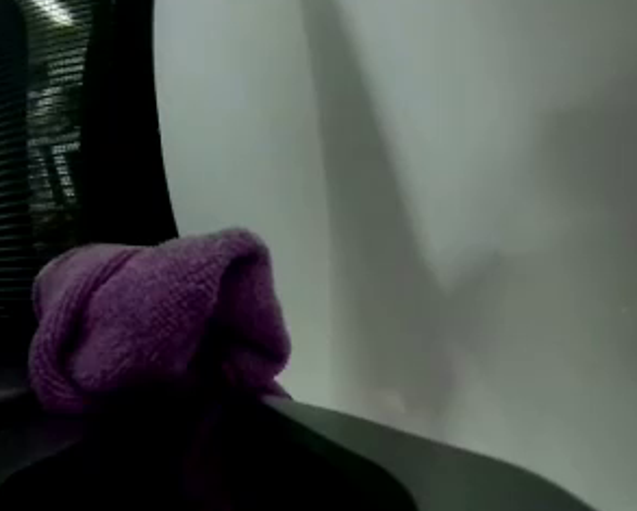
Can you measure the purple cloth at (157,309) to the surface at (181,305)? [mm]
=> My estimate is 6 millimeters.
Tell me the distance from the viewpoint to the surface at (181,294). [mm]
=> The camera is 75 millimeters from the surface at (181,294).
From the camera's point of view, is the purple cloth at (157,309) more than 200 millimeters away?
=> no
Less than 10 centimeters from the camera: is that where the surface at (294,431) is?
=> yes
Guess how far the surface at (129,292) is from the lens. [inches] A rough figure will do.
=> Somewhere near 3 inches.
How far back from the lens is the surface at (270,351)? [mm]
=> It's roughly 92 millimeters from the lens.
